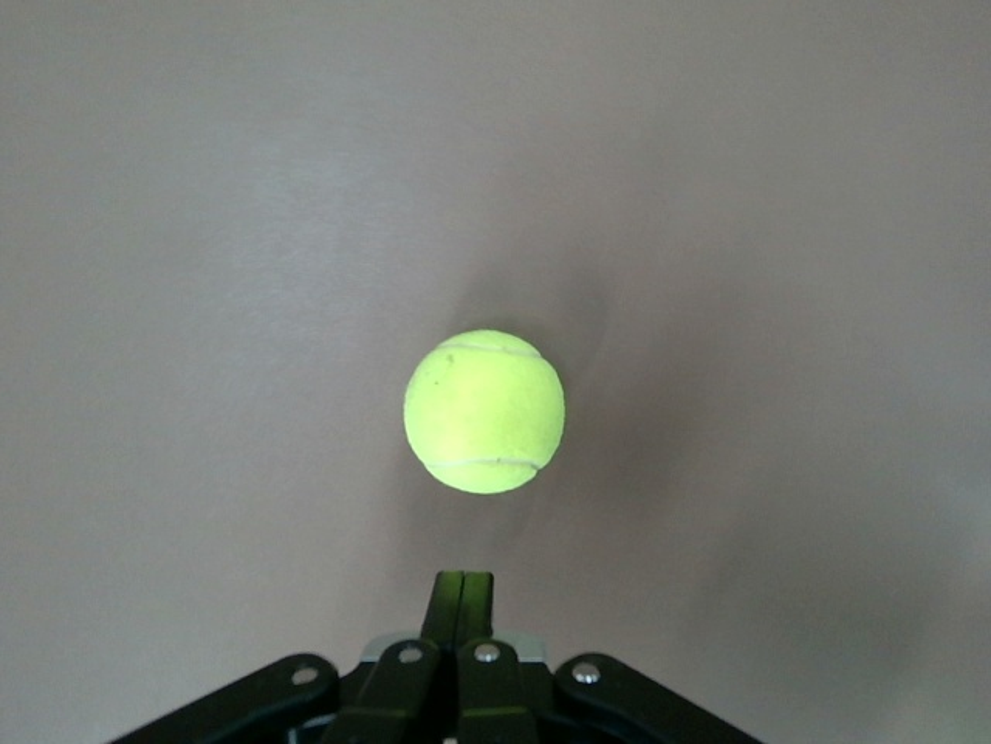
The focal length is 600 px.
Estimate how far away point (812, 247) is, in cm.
27.7
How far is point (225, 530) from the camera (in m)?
0.267
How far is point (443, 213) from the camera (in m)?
0.259
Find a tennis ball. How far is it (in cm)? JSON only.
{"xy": [483, 411], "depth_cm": 22.7}
